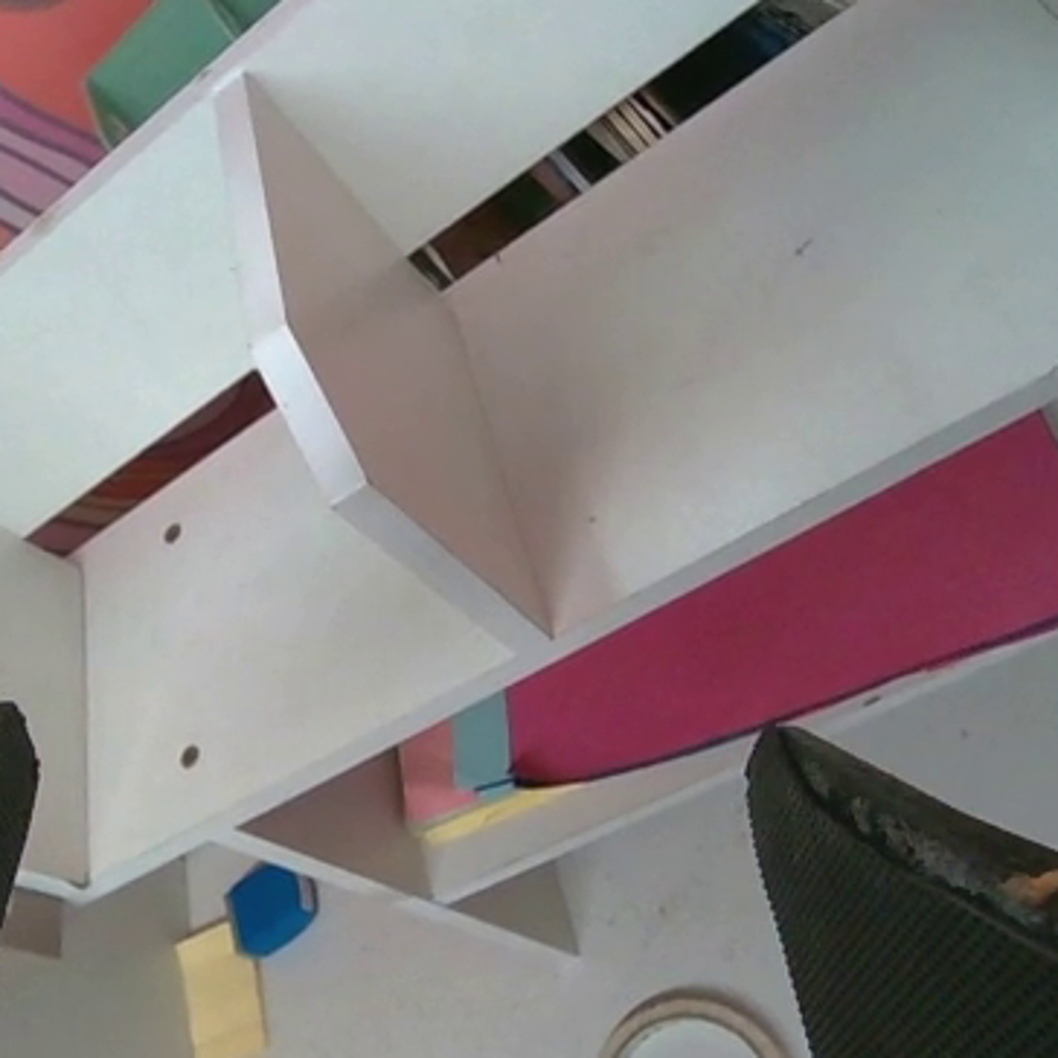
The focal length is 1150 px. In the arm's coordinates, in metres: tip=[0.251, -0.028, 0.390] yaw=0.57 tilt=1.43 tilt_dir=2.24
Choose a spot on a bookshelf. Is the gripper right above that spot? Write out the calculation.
Bookshelf: at (980, 207)
Spot straight below the gripper: (774, 952)
Offset right in the image ≈ 0.082 m
Offset up in the image ≈ 0.170 m
Image right, in the arm's axes = (cos(yaw), sin(yaw)) = (cos(0.57), sin(0.57)) = (0.842, 0.540)
Image up, in the arm's axes = (-sin(yaw), cos(yaw)) = (-0.540, 0.842)
Move = offset right × image right + offset up × image up = 0.082 × (0.842, 0.540) + 0.170 × (-0.540, 0.842) = (-0.023, 0.187) m
Goal = tip + move = (0.251, -0.028) + (-0.023, 0.187) = (0.228, 0.159) m
Distance to move = √((-0.023)² + 0.187²) = 0.188 m
Lined up (within 0.02 m)? 0.188 ≥ 0.02, so no
